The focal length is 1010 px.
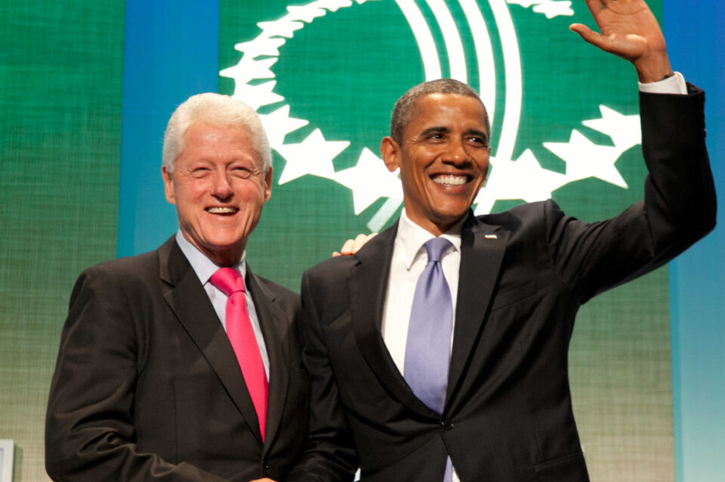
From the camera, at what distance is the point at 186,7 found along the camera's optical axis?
3496mm

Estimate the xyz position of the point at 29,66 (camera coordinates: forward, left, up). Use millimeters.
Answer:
(3504, 1144, 598)

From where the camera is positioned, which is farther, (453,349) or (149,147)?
(149,147)

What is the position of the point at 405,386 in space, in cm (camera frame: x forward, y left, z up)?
(189, -8, -27)

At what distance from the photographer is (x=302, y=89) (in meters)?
3.45

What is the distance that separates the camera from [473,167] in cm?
208

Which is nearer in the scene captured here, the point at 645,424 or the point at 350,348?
the point at 350,348

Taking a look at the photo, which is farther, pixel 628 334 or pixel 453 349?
pixel 628 334

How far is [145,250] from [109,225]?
0.18 meters

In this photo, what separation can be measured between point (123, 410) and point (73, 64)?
1909mm

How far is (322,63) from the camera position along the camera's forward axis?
3467 millimetres

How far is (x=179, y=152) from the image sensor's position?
85.8 inches

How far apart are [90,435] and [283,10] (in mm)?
2024

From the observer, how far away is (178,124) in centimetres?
219

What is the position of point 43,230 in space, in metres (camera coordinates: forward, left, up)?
(3.44, 1.08, 0.04)

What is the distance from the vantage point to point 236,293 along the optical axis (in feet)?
6.95

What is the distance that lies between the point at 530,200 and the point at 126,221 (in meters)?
1.35

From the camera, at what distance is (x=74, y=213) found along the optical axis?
3442mm

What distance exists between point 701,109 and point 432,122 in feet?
1.78

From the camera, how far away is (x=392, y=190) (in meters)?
3.40

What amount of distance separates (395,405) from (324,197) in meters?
1.57
